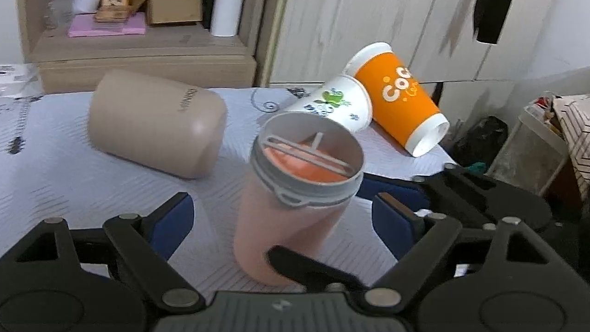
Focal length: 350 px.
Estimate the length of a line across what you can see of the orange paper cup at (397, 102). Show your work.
True size ≈ 15.1 cm
Edges: (358, 52), (433, 147)
Apparent size = sqrt((433 - 358)^2 + (147 - 52)^2) = 121 px
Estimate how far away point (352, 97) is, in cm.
34.1
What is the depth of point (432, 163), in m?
0.387
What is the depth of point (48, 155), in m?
0.266
